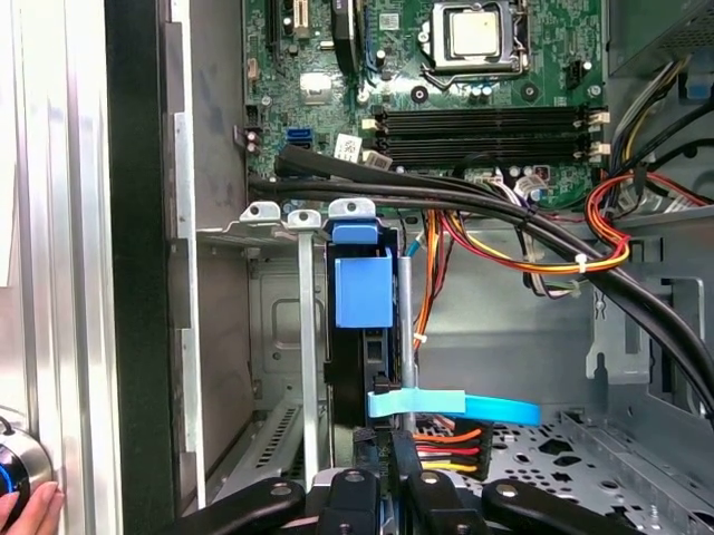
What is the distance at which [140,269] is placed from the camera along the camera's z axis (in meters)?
0.15

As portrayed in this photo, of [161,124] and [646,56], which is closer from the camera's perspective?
[161,124]

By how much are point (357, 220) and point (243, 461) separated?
13.8cm

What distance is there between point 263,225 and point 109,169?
2.18 inches

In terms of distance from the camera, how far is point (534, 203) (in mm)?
296

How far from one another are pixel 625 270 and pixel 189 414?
263mm

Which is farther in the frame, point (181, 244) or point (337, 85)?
point (337, 85)

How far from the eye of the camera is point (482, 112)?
0.29 meters

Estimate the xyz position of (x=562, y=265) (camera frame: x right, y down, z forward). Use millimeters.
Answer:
(101, -4, 217)

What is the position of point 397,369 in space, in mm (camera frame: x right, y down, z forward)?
(16, 38, 174)

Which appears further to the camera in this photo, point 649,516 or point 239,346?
point 239,346

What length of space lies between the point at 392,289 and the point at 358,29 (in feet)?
0.55

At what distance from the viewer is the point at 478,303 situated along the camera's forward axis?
31.9 cm

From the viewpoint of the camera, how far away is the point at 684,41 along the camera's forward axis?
260 millimetres

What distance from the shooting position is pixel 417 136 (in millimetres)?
296

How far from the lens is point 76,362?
0.33 meters

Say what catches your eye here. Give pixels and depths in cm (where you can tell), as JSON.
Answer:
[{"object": "blue flat cable", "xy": [446, 407]}, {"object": "disk", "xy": [359, 373], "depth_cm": 16.7}]

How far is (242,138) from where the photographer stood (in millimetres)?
297
